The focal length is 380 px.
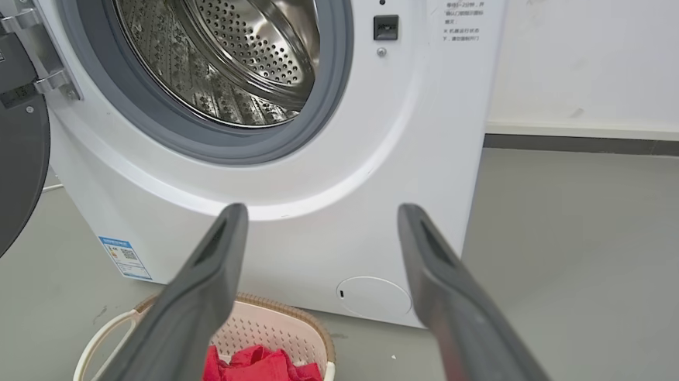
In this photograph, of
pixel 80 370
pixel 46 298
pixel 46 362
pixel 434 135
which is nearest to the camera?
pixel 434 135

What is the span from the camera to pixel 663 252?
734mm

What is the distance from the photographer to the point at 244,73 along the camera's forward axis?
784 millimetres

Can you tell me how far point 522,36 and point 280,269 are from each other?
73.5 centimetres

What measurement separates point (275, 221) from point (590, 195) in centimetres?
73.2

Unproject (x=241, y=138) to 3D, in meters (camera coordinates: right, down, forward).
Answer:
(-0.129, -0.069, 0.491)

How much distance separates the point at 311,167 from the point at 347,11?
0.185 metres

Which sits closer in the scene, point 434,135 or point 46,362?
point 434,135

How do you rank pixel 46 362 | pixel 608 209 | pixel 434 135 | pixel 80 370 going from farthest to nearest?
pixel 608 209 > pixel 46 362 > pixel 80 370 > pixel 434 135

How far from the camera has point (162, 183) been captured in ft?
1.783

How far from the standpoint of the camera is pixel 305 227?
0.514 m

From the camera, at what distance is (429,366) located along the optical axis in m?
0.592

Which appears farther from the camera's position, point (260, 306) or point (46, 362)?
point (46, 362)

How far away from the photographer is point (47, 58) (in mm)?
439

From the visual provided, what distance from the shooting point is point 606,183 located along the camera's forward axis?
900 mm

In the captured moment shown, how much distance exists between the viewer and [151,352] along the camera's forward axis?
0.066m

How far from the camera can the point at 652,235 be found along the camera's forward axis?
0.766 meters

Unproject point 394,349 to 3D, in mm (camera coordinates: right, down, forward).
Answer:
(86, 256, 618)

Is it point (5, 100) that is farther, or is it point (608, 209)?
point (608, 209)

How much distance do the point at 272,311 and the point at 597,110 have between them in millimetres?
889

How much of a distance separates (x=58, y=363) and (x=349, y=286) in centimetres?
52.9

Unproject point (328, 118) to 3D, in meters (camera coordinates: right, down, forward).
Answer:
(-0.014, -0.081, 0.430)

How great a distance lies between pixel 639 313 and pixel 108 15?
2.973 ft
